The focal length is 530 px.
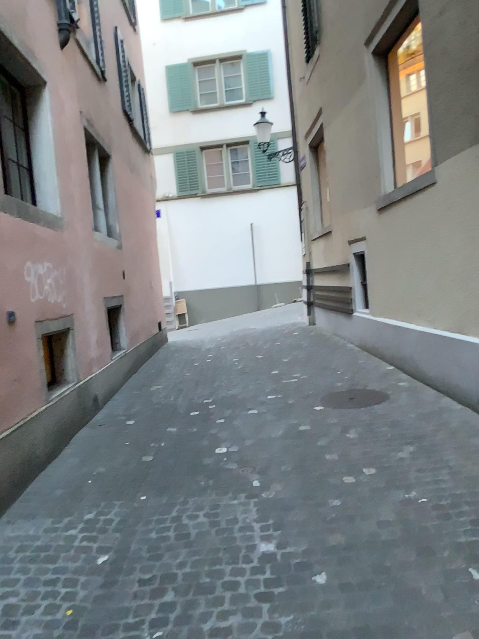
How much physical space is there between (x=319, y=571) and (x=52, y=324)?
307cm

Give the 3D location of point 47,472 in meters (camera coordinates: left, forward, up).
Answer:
(1.41, 3.92, -1.18)

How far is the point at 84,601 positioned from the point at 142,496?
3.56 feet

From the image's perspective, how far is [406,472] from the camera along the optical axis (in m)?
3.42

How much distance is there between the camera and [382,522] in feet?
9.31

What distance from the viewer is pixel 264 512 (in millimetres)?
3123

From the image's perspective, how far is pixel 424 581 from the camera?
7.55 ft

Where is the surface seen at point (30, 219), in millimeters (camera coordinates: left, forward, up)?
(1642, 4180, 731)

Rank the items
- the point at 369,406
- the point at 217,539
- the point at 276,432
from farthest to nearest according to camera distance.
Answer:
the point at 369,406, the point at 276,432, the point at 217,539

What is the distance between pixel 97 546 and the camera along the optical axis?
2.88 meters

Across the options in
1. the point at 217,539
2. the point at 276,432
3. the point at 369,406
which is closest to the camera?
the point at 217,539

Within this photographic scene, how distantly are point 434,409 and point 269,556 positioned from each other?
8.57 feet

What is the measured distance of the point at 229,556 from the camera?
8.75 feet

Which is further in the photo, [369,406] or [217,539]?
[369,406]

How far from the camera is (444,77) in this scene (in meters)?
4.44

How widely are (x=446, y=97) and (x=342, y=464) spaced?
3.18 meters

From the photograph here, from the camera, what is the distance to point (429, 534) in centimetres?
266

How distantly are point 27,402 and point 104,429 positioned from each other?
47.0 inches

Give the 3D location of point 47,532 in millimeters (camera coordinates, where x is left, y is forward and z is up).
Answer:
(1093, 3035, -1253)

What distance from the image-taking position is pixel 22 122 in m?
4.31

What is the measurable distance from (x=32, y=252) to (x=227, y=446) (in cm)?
219

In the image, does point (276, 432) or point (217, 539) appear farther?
point (276, 432)
